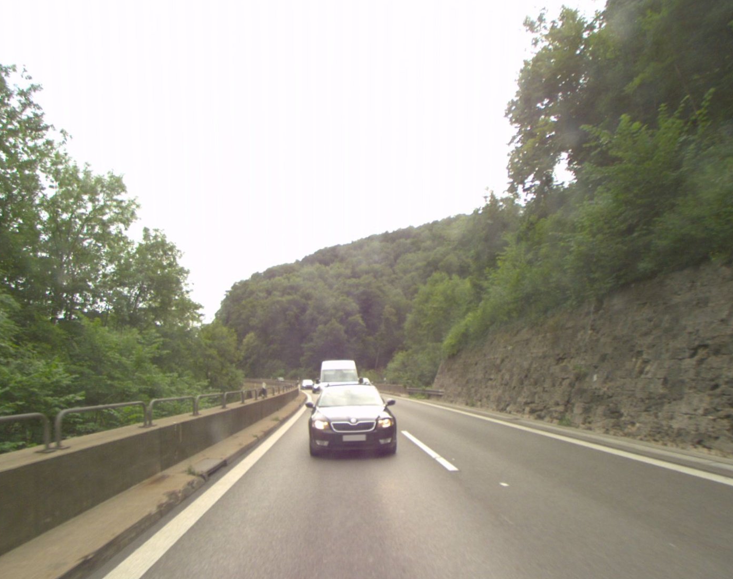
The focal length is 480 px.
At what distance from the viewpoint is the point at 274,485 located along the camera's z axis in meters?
7.23

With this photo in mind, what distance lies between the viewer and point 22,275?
2470cm

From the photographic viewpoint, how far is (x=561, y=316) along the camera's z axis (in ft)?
56.7

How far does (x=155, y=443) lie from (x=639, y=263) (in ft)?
42.1

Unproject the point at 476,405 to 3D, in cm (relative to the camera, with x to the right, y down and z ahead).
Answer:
(515, 555, 2256)

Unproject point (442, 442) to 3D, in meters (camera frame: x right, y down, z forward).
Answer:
(1.85, 3.75, 11.44)

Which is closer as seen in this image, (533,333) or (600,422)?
(600,422)

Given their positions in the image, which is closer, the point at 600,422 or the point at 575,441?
the point at 575,441

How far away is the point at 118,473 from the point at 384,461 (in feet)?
16.6

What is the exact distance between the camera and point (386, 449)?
1043 cm

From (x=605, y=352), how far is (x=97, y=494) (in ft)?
42.3

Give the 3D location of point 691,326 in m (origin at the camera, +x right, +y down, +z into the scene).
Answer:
(6.81, 0.84, 10.66)

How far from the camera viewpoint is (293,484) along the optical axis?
7196 millimetres

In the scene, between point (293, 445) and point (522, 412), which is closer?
point (293, 445)

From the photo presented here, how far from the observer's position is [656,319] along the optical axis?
39.3ft

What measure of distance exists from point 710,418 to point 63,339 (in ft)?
88.8

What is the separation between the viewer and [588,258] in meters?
15.8

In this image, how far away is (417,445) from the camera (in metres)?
11.1

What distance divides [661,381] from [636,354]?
1.45m

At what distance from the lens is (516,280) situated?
2207 centimetres

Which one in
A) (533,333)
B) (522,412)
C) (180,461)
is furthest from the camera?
(533,333)

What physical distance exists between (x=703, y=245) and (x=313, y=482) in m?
9.75

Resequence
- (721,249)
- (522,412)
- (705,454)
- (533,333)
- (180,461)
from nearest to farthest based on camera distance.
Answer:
(180,461) < (705,454) < (721,249) < (522,412) < (533,333)
